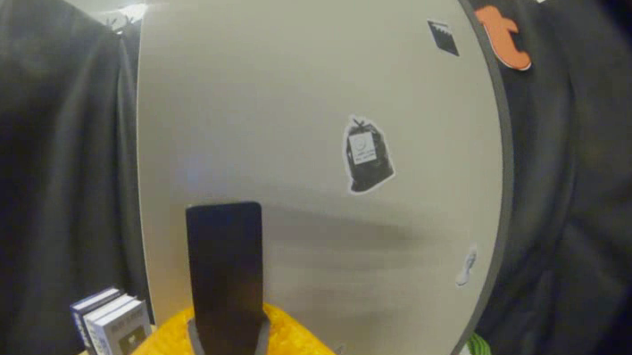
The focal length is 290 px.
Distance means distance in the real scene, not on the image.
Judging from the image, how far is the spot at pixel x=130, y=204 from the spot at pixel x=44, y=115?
41.8 centimetres

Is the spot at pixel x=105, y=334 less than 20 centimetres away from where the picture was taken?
nope

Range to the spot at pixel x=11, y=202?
42.1 centimetres

